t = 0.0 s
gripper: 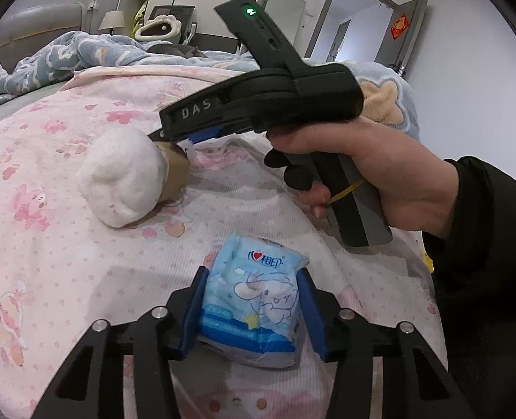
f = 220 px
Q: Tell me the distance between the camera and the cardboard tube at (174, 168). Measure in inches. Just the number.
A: 5.2
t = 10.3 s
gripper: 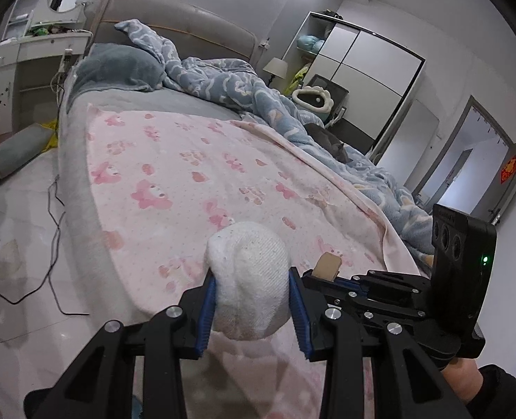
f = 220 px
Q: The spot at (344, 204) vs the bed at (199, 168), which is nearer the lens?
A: bed at (199, 168)
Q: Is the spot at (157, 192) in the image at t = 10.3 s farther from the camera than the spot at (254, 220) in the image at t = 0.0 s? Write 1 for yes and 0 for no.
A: 1
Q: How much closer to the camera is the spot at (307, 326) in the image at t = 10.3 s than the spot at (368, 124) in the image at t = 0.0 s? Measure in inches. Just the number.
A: 1.6
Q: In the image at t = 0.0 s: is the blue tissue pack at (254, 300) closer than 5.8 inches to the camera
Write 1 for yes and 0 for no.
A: 1
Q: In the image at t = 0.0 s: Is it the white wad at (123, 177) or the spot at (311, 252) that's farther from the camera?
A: spot at (311, 252)
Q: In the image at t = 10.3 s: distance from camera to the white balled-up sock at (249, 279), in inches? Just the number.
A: 4.1
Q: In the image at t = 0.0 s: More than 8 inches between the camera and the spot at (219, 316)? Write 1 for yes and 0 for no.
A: 0
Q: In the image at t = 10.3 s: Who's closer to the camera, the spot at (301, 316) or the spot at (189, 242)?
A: spot at (301, 316)
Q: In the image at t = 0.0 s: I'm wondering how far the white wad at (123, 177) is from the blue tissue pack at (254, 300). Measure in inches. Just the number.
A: 4.0
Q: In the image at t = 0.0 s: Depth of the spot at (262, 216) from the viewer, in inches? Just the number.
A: 6.7
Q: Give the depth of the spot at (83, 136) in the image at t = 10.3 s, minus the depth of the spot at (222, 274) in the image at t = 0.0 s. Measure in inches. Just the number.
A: 8.5
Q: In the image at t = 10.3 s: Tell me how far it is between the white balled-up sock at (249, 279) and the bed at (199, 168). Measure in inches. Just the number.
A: 11.9
